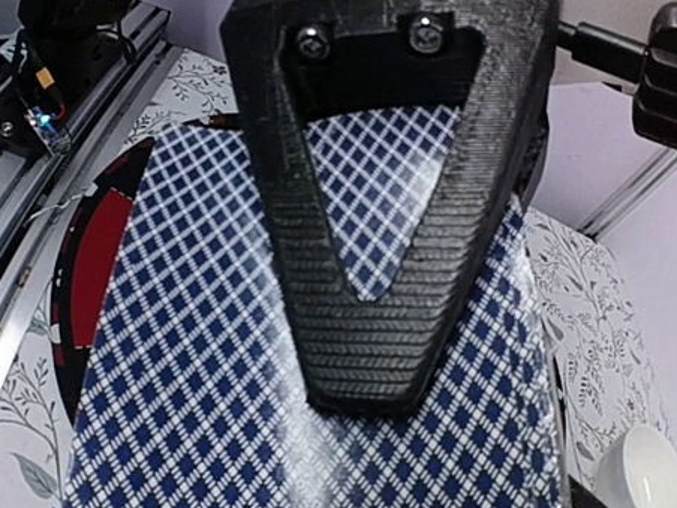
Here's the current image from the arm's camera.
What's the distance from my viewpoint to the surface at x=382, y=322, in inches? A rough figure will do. 3
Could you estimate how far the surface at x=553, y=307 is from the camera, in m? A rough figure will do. 0.57
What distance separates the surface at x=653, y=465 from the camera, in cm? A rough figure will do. 42
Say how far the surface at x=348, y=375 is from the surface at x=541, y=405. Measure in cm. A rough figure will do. 3
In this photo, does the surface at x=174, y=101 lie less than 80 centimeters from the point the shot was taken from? Yes.
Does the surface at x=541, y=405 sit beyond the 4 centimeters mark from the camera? Yes.
